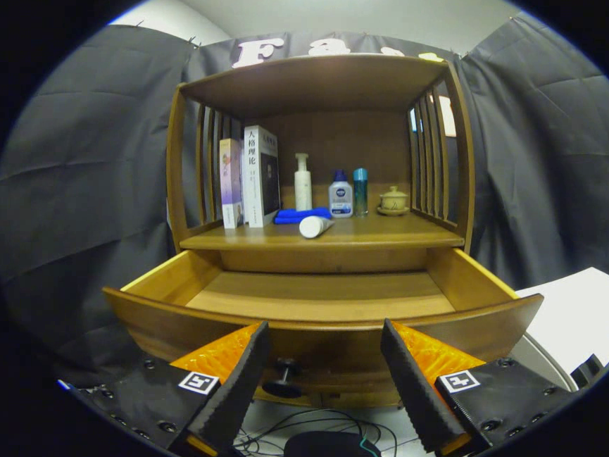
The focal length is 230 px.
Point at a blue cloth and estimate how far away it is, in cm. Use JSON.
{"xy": [287, 215], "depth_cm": 51.7}
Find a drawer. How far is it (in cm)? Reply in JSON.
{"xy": [191, 301], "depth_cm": 34.7}
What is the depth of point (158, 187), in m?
0.720
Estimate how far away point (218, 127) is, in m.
0.487
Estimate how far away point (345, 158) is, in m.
0.634
